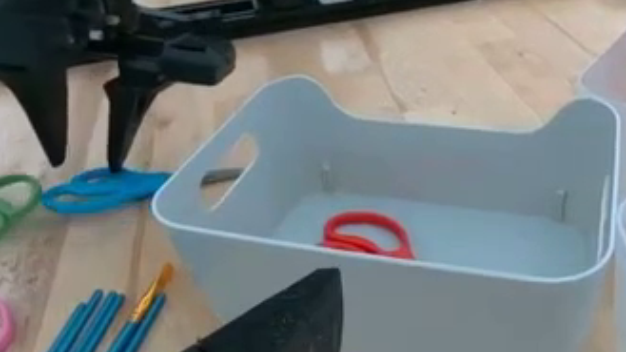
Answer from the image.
(1) Pixel (x=548, y=238) and pixel (x=177, y=246): which one is nearer to the camera?
Solution: pixel (x=177, y=246)
(2) Which has the larger distance to the camera, pixel (x=552, y=288) or pixel (x=313, y=170)?
Solution: pixel (x=313, y=170)
(3) Depth of pixel (x=305, y=156) from the viewer (inches)? Leave out the unit.
Solution: 15.0
(4) Tell me how far into the scene pixel (x=370, y=322) sits, measured from the camera. Report lengths in inches. Leave out the unit.
Solution: 9.8
(5) Depth reading at pixel (x=78, y=202) (inches)? Leave out the unit.
Solution: 16.9
(6) Q: distance between pixel (x=552, y=288) and pixel (x=177, y=246) (inches)? Leave out the unit.
Solution: 6.0
(7) Estimate the real-world distance between pixel (x=370, y=322) and pixel (x=548, y=238). Report lengths in inches. Leave out the unit.
Solution: 5.3
